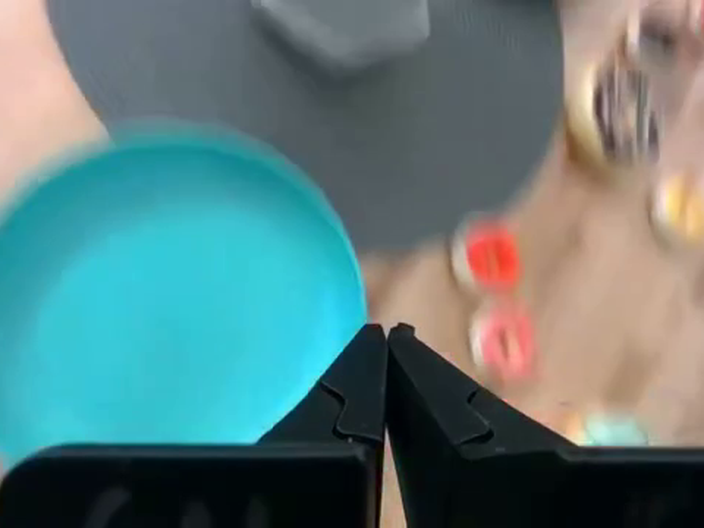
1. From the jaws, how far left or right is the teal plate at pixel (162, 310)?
It's 111 mm left.
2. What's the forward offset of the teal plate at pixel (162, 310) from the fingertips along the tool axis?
Looks like 136 mm.
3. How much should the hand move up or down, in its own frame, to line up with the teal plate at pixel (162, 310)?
You'd move 53 mm down.
